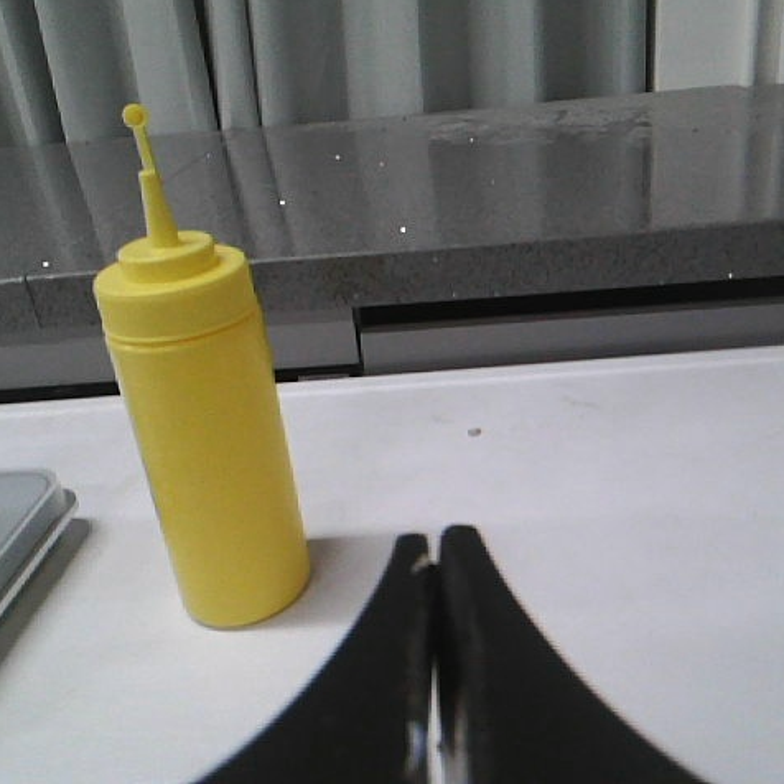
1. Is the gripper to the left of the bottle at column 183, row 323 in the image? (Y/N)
N.
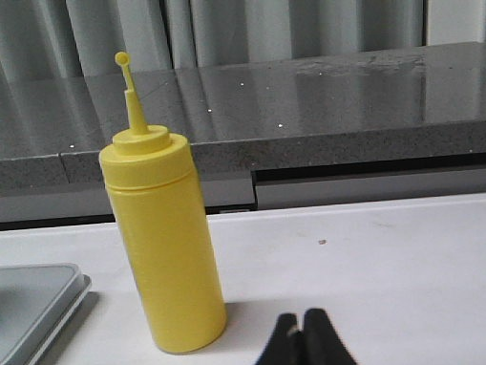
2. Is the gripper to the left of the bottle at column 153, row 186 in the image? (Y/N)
N.
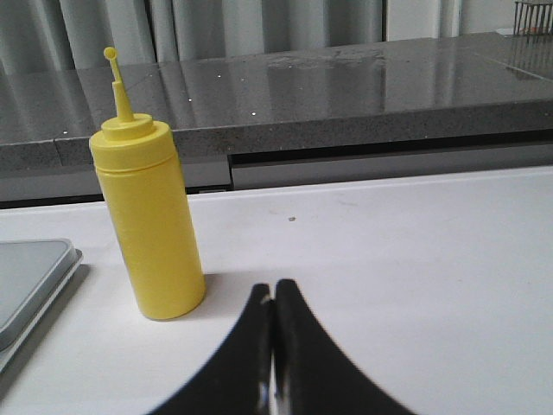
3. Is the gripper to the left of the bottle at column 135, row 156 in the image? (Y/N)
N.
